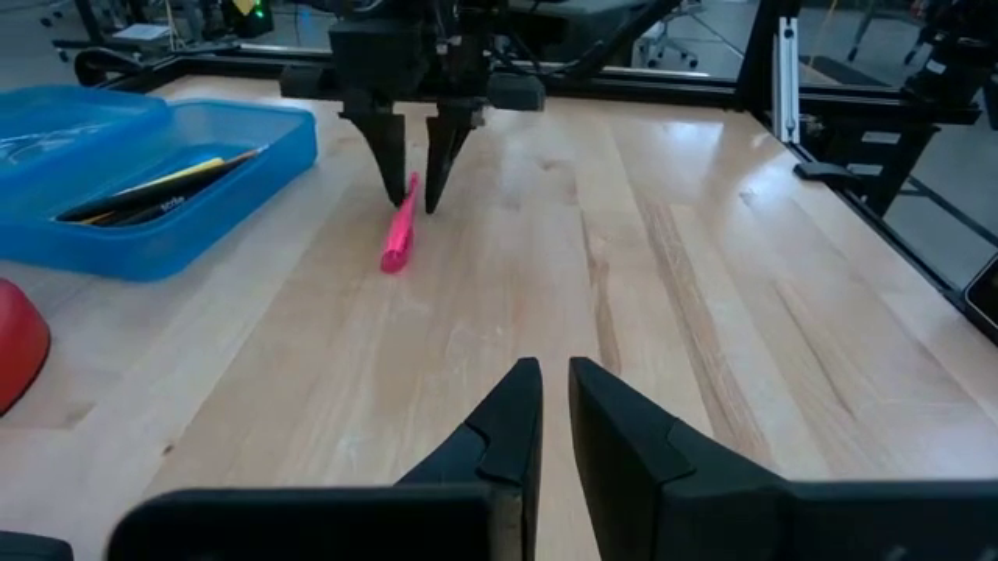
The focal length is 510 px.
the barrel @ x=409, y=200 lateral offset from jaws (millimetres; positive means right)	-81
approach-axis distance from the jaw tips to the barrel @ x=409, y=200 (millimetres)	276
